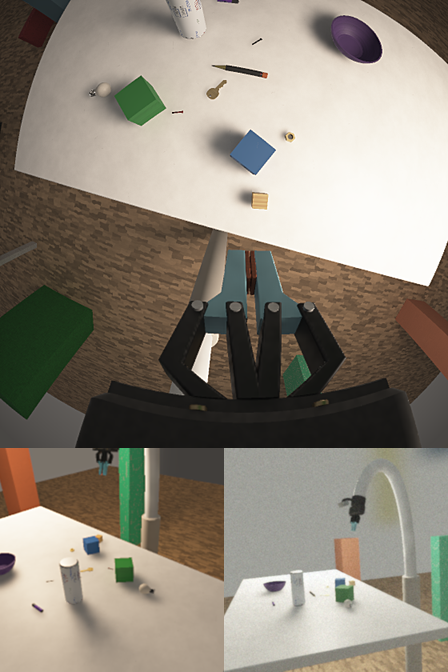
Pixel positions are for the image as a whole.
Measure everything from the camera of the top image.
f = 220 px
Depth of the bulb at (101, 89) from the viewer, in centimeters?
32.1 cm
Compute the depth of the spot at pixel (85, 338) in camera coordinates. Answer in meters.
1.483 m
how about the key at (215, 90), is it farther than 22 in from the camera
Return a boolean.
False
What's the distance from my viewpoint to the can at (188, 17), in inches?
9.7 in
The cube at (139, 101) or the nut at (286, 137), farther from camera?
The nut
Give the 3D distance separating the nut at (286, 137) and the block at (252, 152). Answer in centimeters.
8.5 cm
